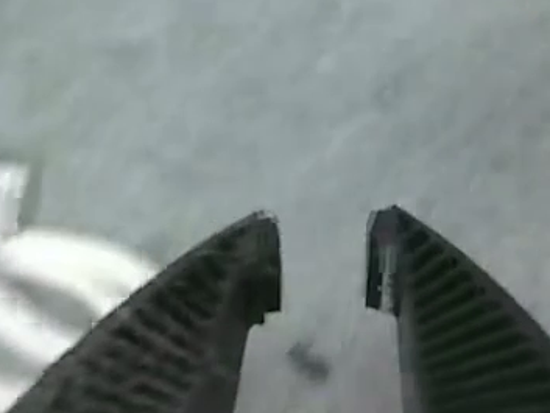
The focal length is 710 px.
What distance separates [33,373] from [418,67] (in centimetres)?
13.5

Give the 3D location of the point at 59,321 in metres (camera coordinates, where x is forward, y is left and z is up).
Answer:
(0.200, 0.057, -0.031)

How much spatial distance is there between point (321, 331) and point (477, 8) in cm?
10.5

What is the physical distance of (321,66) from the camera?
0.198 meters

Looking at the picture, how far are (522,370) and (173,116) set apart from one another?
0.129 meters

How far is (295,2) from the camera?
0.195m

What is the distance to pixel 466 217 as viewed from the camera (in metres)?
0.207

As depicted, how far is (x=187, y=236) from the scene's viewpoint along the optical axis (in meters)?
0.201

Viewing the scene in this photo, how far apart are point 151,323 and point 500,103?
0.139 m

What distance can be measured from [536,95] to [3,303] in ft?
0.527

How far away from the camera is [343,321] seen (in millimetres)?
208

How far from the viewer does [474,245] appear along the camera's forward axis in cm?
20.9

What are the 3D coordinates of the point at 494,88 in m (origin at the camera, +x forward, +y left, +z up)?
(0.203, -0.065, 0.035)

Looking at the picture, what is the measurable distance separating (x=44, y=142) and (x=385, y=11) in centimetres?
10.1

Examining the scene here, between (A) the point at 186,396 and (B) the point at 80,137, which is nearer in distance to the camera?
(A) the point at 186,396

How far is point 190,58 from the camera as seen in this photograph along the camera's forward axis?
0.638 ft

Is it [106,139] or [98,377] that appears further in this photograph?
[106,139]

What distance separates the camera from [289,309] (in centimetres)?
20.6

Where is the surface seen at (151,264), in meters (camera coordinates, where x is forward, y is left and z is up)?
(0.201, 0.034, -0.016)

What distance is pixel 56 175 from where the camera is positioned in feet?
0.641
